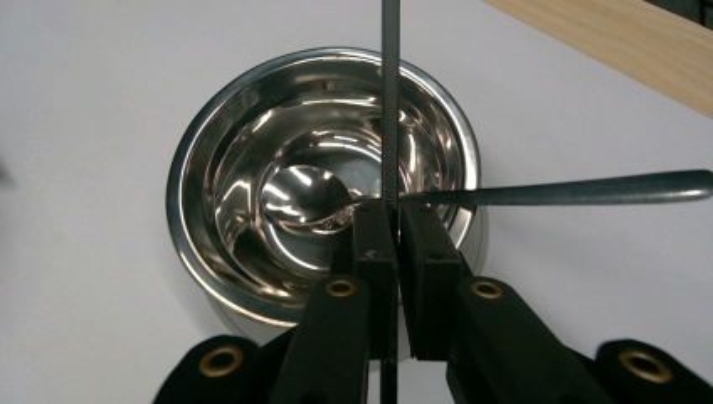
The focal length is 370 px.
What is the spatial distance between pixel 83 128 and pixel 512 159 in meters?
0.279

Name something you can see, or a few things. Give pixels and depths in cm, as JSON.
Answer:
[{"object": "bowl", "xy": [227, 143], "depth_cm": 18.5}]

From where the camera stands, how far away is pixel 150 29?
28.1cm

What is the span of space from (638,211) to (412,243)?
0.579 ft

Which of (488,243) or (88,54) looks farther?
(88,54)

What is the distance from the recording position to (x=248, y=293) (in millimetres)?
141

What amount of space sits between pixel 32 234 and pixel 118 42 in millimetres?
155

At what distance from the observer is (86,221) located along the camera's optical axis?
0.218 metres

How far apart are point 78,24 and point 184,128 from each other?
0.505 ft

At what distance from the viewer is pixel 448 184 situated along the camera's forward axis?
164 mm

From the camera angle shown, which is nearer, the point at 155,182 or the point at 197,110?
the point at 155,182

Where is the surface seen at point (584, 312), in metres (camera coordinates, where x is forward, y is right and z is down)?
(0.175, 0.110, 0.053)

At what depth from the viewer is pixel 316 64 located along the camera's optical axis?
0.187 metres

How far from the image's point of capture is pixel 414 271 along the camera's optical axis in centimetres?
7.6

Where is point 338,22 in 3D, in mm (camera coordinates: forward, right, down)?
(266, -12, -130)

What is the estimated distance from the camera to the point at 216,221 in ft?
0.563

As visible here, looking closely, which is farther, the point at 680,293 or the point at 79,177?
the point at 79,177

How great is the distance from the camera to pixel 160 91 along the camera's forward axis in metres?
0.254
